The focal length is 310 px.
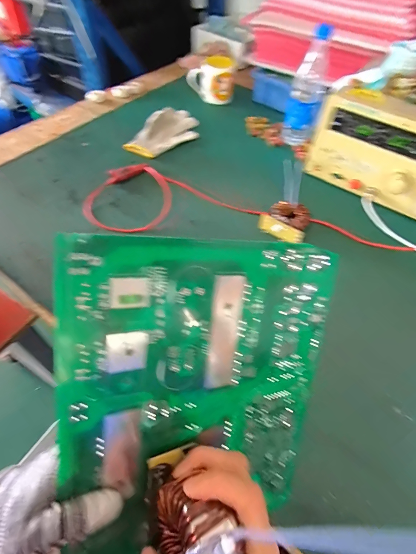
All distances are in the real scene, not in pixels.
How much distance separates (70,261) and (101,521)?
173mm

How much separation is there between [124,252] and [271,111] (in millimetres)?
909

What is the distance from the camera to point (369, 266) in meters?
0.663

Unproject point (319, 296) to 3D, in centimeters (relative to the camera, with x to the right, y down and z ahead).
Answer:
(10.0, 1.8, 27.7)

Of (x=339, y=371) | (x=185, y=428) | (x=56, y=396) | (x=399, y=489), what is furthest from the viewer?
(x=339, y=371)

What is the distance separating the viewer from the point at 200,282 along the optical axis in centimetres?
21.3

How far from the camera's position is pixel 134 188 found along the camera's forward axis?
2.051 ft

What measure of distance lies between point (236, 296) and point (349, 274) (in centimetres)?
54.2

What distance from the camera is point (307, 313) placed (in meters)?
0.276

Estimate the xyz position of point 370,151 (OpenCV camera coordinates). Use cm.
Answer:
(30.8, -23.9, 59.2)

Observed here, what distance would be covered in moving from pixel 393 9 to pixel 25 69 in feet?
4.085

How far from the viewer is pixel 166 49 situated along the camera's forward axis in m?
1.236

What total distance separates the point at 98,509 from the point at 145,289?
0.149 metres

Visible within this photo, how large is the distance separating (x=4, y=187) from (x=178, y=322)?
2.027ft

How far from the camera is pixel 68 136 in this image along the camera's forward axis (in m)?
0.756

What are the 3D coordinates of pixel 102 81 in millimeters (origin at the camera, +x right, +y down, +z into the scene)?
(-350, -646, 1034)

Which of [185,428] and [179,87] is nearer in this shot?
[185,428]

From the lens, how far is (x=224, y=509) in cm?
19.0

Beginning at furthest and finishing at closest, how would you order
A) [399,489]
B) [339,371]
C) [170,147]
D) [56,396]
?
[170,147] → [339,371] → [399,489] → [56,396]

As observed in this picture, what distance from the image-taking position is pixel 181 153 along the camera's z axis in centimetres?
73.9

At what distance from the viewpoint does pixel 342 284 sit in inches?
27.42

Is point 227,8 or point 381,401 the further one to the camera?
point 227,8

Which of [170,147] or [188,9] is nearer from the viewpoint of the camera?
[170,147]
